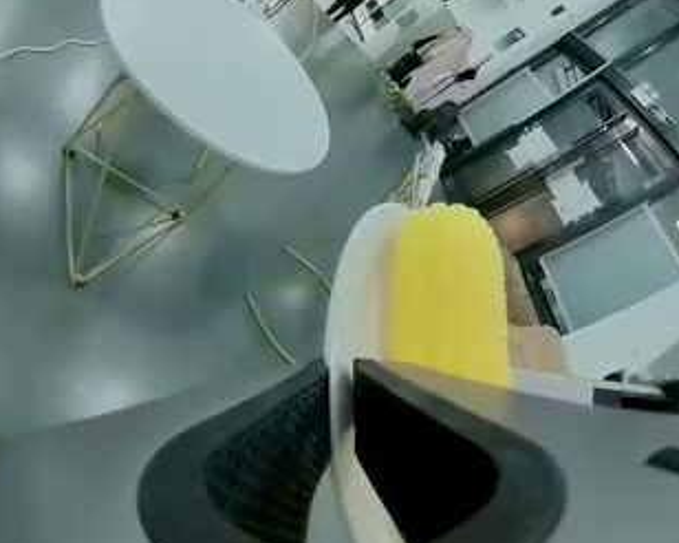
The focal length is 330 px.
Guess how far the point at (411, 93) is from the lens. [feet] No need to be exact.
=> Around 14ft.
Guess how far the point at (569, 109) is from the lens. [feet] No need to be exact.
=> Around 11ft.
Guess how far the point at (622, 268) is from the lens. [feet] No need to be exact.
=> Around 9ft.
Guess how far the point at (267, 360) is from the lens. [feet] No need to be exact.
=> Around 4ft.
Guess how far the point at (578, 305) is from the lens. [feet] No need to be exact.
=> Around 10ft.
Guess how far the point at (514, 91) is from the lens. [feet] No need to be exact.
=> Around 13ft.
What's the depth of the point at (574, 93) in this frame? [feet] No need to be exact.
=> Around 11ft.
